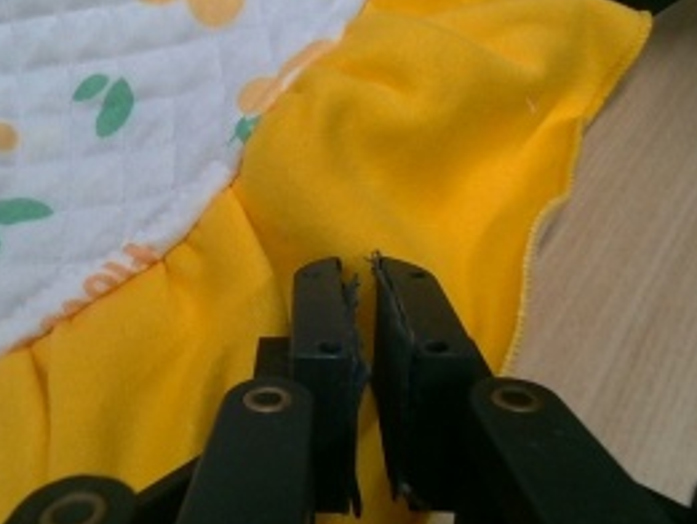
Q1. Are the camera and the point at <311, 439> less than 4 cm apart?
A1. no

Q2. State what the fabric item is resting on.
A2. The fabric is resting on a light wood-grain surface.

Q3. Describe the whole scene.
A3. A black two-fingered gripper reaches in from the bottom of the view over bright yellow fabric. The yellow fabric is joined to a white quilted piece printed with green leaf shapes and orange designs. A light wood-grain surface shows on the right.

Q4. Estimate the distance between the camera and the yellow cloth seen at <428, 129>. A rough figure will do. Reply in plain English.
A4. Depth: 11 cm.

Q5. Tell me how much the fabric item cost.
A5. Can't tell its price from the photo.

